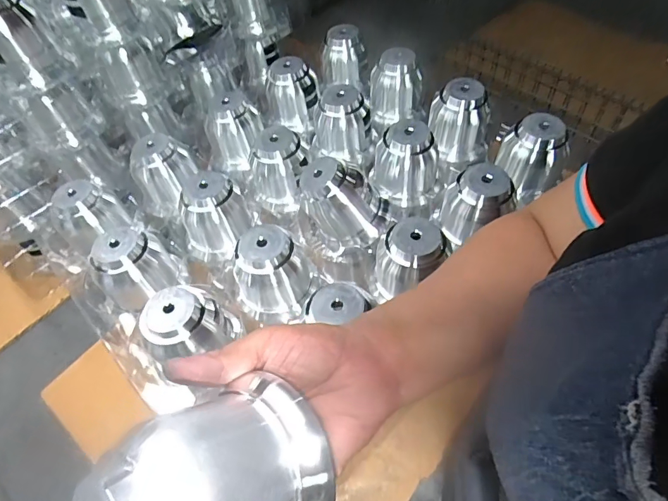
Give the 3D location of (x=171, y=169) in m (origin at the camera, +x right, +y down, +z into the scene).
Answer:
(-0.208, -0.103, 0.563)

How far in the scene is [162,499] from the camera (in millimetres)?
166

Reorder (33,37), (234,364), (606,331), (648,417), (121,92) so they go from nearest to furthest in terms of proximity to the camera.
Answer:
1. (648,417)
2. (606,331)
3. (234,364)
4. (33,37)
5. (121,92)

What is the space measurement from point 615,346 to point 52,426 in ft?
1.97

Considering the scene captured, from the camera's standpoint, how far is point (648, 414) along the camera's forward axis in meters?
0.14

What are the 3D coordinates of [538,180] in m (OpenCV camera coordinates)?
(0.240, -0.082, 0.515)

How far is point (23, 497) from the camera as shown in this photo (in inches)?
19.03

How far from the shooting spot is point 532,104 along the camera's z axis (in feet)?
4.97

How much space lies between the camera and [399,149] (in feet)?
1.65

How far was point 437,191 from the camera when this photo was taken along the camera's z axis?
1.852ft

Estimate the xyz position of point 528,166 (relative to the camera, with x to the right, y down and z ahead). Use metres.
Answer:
(0.225, -0.098, 0.509)

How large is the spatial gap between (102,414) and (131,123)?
0.39 metres

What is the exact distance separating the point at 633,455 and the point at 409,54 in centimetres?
59.7

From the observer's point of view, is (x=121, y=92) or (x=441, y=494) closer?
(x=441, y=494)

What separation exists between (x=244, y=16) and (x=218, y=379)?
0.63 meters

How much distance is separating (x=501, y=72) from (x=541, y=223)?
56.93 inches

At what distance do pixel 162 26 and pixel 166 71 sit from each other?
0.06 m

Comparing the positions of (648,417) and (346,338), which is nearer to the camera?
(648,417)

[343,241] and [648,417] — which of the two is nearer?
[648,417]

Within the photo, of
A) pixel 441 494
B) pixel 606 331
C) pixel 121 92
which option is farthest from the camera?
pixel 121 92

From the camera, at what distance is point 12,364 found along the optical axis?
57.5cm

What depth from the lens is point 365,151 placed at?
62.3 cm

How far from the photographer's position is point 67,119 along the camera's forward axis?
55.9cm
